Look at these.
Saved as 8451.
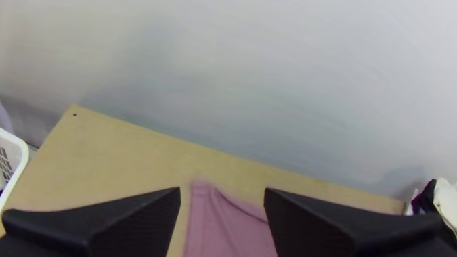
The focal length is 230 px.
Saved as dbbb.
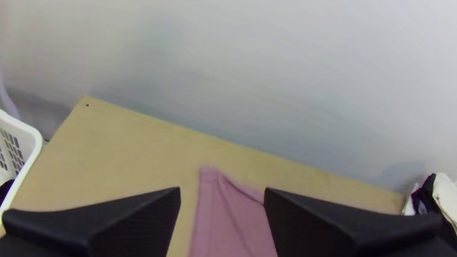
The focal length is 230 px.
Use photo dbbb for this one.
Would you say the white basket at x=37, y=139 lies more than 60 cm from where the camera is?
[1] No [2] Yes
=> [1] No
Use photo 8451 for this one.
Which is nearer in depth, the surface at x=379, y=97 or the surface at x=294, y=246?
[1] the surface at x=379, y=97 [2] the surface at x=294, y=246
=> [2] the surface at x=294, y=246
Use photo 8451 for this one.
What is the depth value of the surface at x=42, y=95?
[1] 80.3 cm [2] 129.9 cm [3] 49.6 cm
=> [3] 49.6 cm
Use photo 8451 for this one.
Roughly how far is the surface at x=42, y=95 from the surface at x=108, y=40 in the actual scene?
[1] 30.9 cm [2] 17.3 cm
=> [1] 30.9 cm
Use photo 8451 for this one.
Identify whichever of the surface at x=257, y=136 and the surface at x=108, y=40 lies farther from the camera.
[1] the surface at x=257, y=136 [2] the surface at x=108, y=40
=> [1] the surface at x=257, y=136
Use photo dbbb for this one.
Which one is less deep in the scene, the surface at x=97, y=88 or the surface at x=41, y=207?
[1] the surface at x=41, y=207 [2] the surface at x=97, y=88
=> [1] the surface at x=41, y=207
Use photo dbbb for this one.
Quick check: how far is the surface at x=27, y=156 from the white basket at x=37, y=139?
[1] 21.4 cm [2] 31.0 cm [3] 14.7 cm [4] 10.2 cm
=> [4] 10.2 cm
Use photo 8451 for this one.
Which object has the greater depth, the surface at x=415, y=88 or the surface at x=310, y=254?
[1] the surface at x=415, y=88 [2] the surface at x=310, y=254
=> [1] the surface at x=415, y=88
